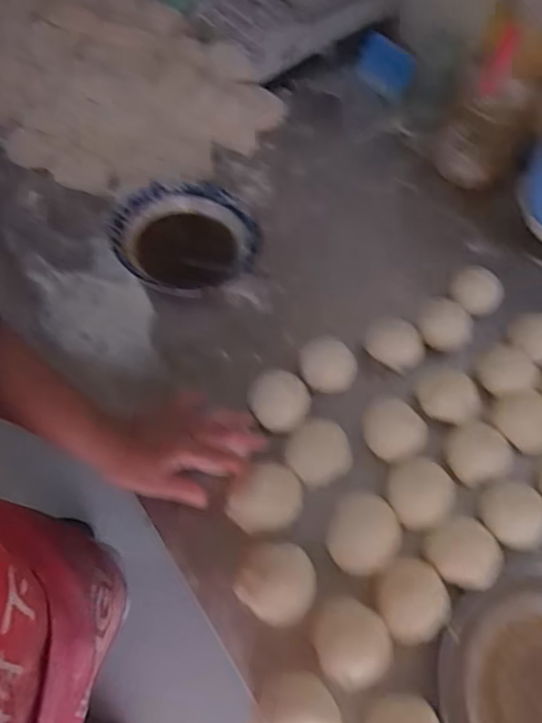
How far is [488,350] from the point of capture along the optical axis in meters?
0.714

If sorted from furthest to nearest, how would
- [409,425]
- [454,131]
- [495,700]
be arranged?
[454,131], [409,425], [495,700]

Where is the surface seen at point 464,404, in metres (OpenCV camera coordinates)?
(0.224, 0.050, 0.668)

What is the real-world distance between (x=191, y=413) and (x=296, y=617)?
0.216m

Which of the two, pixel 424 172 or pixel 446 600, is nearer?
pixel 446 600

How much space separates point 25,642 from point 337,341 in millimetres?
441

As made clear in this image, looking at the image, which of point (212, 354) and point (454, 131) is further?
point (454, 131)

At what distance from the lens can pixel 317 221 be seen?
2.754 ft

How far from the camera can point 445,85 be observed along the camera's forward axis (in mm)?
875

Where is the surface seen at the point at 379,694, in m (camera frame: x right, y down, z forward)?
(0.095, 0.291, 0.500)

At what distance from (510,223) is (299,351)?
384 millimetres

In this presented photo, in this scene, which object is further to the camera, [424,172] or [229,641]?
[424,172]

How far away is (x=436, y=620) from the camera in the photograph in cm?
54.0

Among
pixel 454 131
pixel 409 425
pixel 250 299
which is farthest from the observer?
pixel 454 131

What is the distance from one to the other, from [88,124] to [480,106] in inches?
21.13

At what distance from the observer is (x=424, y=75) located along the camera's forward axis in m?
0.909

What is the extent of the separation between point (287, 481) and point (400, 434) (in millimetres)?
134

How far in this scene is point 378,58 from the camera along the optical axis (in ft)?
3.150

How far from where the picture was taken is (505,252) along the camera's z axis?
0.843m

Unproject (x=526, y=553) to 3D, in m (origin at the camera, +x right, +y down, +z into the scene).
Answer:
(0.266, 0.199, 0.591)

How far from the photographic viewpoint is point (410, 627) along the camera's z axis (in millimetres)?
536

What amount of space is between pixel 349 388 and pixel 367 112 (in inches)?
20.57

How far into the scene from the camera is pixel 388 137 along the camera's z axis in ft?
3.076
